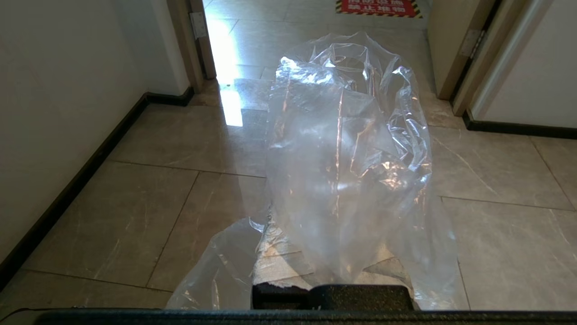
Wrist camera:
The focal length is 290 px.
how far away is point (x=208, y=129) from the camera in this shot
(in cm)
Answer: 118.1 cm
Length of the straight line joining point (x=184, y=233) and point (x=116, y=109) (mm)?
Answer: 597 mm
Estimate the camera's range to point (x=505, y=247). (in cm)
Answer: 82.9 cm
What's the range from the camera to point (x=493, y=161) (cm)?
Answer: 105.6 cm
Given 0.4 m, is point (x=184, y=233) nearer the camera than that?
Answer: nope
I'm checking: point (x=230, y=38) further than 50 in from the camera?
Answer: yep
